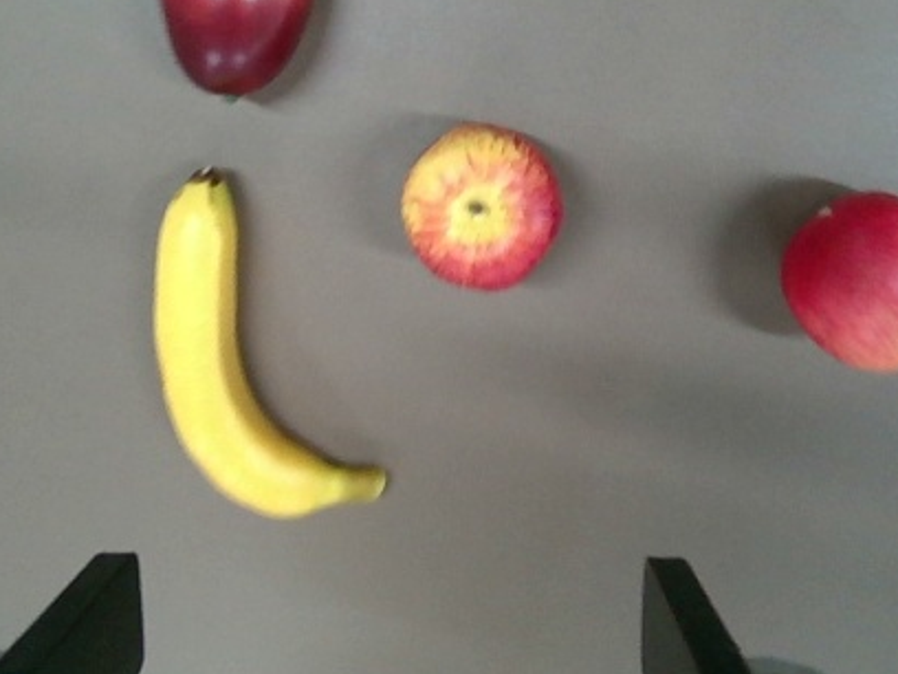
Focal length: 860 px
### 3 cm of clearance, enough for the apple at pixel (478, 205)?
No.

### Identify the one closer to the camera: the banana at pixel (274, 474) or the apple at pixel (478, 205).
The apple.

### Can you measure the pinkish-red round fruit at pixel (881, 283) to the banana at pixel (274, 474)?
29.9 cm.

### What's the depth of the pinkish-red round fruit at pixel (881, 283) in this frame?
34.8 cm.

